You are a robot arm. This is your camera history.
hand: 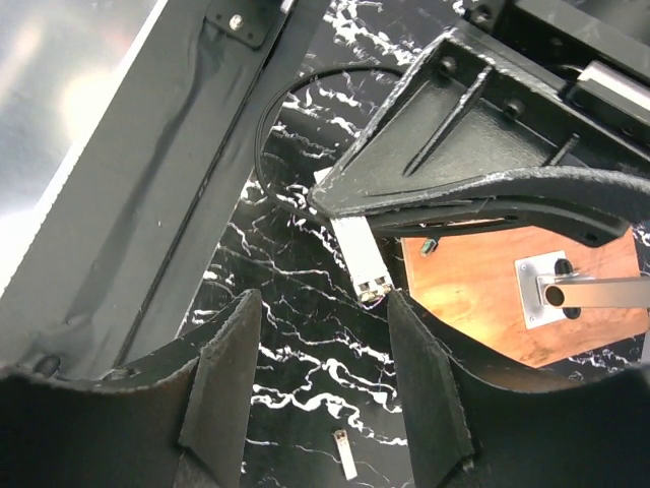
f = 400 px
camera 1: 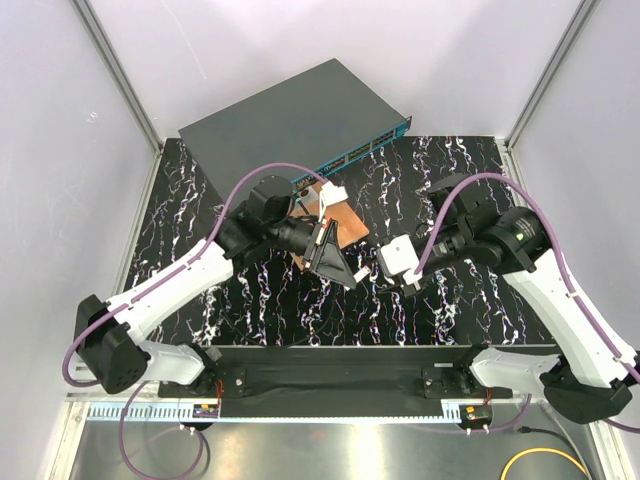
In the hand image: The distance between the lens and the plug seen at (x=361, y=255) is 152mm.
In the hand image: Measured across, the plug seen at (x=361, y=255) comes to 14mm.
